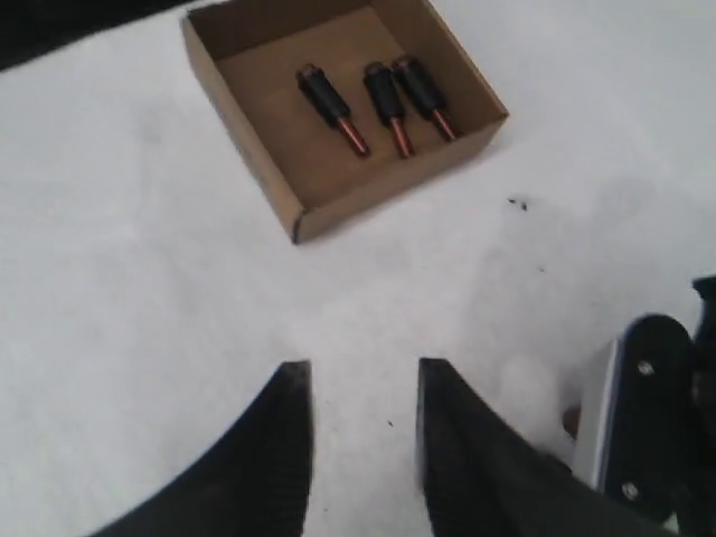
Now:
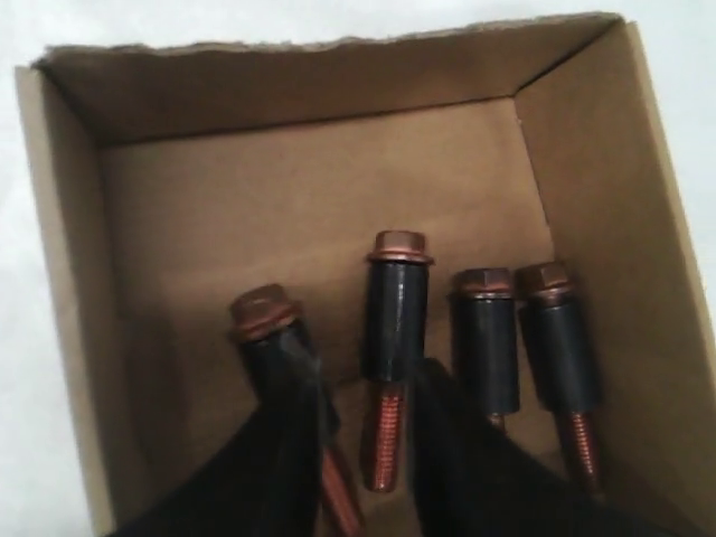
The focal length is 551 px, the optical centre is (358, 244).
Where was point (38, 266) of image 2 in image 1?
[199, 101]
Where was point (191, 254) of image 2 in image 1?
[254, 84]
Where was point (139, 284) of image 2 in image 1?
[238, 99]
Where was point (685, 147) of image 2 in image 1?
out of view
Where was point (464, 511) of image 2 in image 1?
on the gripper
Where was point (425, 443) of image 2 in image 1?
on the gripper
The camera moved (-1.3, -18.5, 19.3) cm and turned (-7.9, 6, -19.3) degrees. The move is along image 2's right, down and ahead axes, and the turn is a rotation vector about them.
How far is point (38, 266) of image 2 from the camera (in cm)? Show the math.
Same point in image 1: (199, 101)
Lens distortion: small
Corrected for the turn = (199, 101) rotated by (7.9, -6, 19.3) degrees = (200, -48)
Disparity in y = -48 - 266 = -314 px
Pixels from centre = -48 - 244 = -292 px
Depth = (focal length · move down - pixels from centre · move ahead) / disparity = (551 · (-18.5) - (-292) · 19.3) / (-314) = (-10193.5 - (-5635.6)) / (-314) = -4557.9 / (-314) = 14.5 cm
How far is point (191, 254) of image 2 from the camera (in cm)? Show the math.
Same point in image 1: (254, 84)
Lens distortion: small
Corrected for the turn = (254, 84) rotated by (7.9, -6, 19.3) degrees = (264, -44)
Disparity in y = -44 - 254 = -298 px
Pixels from centre = -44 - 244 = -288 px
Depth = (focal length · move down - pixels from centre · move ahead) / disparity = (551 · (-18.5) - (-288) · 19.3) / (-298) = (-10193.5 - (-5558.4)) / (-298) = -4635.1 / (-298) = 15.6 cm
